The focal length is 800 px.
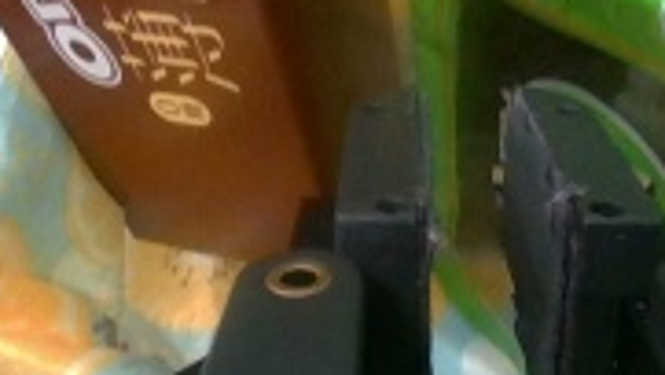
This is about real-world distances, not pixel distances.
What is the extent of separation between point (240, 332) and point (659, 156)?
0.078 m

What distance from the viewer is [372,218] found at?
0.254ft

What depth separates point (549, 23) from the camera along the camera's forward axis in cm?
11.2

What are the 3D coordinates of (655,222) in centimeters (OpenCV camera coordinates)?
(3.1, 0.3, 7.5)

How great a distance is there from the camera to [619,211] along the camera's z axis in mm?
76

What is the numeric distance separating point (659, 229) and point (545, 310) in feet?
0.049

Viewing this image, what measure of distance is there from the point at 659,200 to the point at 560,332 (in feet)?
0.153

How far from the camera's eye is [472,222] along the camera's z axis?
186mm

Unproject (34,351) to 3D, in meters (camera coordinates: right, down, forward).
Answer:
(-0.059, 0.032, 0.167)

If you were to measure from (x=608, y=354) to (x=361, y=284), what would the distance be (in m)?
0.027

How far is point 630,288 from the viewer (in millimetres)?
77

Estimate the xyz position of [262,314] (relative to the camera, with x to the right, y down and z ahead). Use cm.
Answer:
(-0.6, 1.0, 6.9)

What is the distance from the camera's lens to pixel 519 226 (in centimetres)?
9.5

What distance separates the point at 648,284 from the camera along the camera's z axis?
0.076 meters

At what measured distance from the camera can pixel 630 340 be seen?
77mm

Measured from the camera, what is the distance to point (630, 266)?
0.076 m

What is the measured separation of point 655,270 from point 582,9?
0.172 ft
